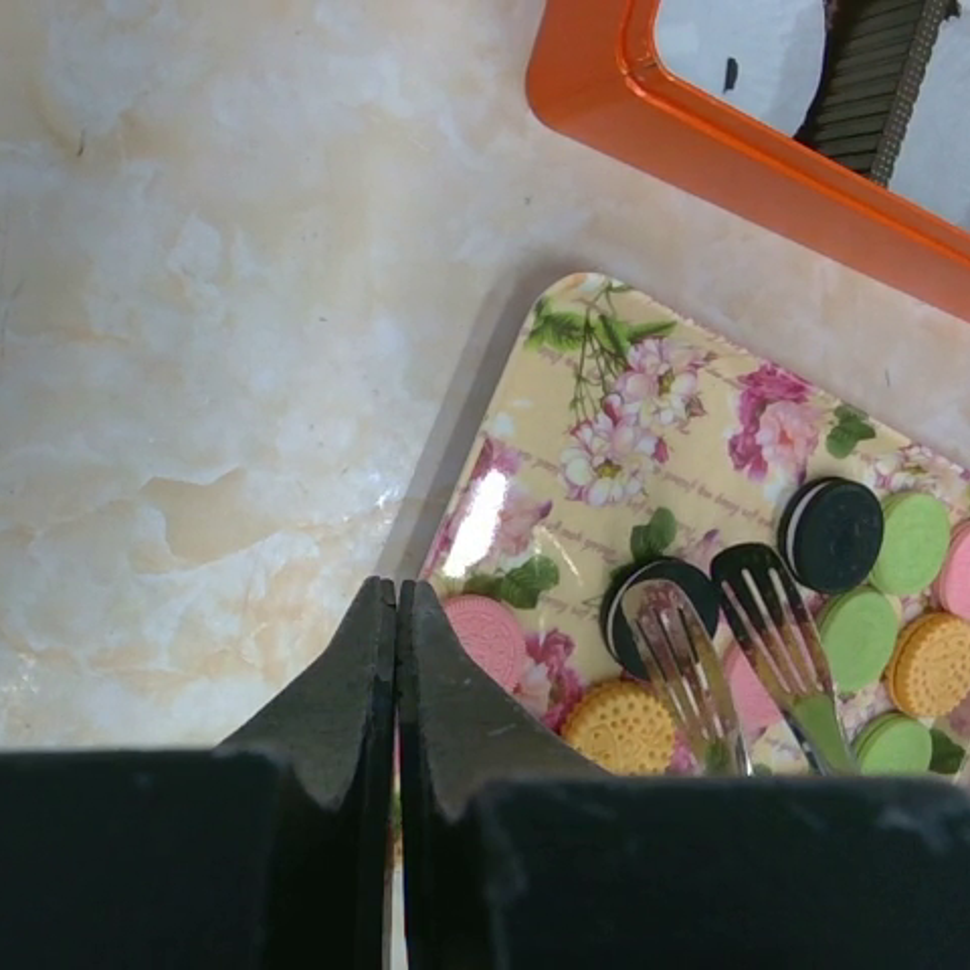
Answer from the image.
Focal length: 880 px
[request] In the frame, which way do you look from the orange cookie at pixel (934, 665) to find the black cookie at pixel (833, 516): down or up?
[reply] Up.
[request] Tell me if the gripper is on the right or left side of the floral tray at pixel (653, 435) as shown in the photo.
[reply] Left.
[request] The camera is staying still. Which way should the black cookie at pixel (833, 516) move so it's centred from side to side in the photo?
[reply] Left.
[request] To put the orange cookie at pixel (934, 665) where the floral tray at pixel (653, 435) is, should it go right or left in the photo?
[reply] Left.
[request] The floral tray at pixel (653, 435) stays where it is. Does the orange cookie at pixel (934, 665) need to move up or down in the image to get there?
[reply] Up.
